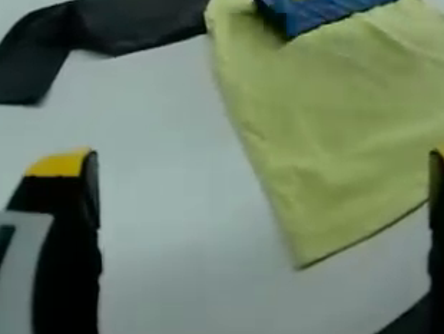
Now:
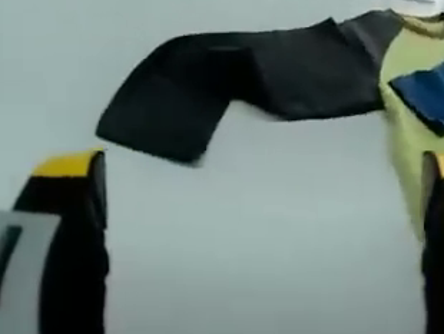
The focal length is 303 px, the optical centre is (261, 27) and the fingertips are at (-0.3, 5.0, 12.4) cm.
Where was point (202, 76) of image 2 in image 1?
[45, 37]
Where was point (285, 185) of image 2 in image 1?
[108, 106]
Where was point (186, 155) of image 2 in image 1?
[30, 99]
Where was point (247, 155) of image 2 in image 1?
[83, 89]
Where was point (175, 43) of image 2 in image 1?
[32, 17]
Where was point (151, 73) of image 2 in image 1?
[14, 45]
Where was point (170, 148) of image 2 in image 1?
[20, 96]
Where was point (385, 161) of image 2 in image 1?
[205, 74]
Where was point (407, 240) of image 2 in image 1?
[227, 142]
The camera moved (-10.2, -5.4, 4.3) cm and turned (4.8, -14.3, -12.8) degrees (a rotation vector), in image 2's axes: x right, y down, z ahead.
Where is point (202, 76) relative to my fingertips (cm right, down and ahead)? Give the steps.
Match in image 1: (45, 37)
Lens distortion: too large to triangulate
Estimated depth ≈ 27.0 cm
Right of the camera ≈ -5.4 cm
Down from the camera ≈ 4.5 cm
Offset = (right, down, depth) - fingertips = (-5.4, 4.5, 27.0) - (-0.3, 5.0, 12.4) = (-5.1, -0.5, 14.6) cm
Is that point where the fingertips would close? no
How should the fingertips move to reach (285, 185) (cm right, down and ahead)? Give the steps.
Match in image 1: (108, 106)
Lens distortion: too large to triangulate
Estimated depth ≈ 19.8 cm
Right of the camera ≈ 1.7 cm
Down from the camera ≈ 11.5 cm
Offset = (right, down, depth) - fingertips = (1.7, 11.5, 19.8) - (-0.3, 5.0, 12.4) = (2.0, 6.5, 7.4) cm
Is that point where the fingertips would close? no
